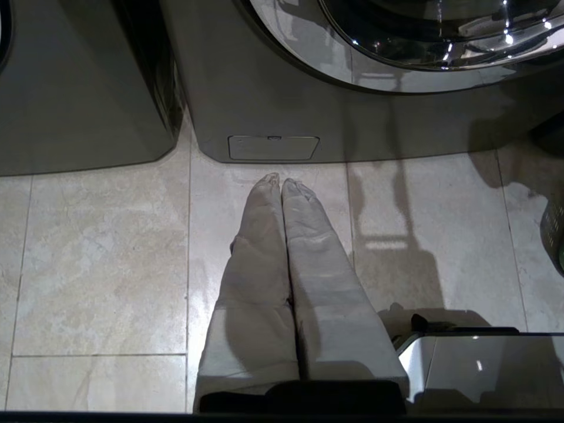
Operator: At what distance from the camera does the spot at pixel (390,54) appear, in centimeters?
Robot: About 46.5 centimeters from the camera.
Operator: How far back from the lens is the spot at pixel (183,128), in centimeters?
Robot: Roughly 82.7 centimeters.
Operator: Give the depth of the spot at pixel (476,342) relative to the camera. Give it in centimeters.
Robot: Looks like 52.4 centimeters.
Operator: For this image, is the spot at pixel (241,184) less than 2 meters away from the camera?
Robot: Yes.
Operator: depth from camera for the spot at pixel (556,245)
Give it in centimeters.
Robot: I'd say 84.4 centimeters.
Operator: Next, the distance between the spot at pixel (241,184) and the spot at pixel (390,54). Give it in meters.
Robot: Estimated: 0.429 meters.
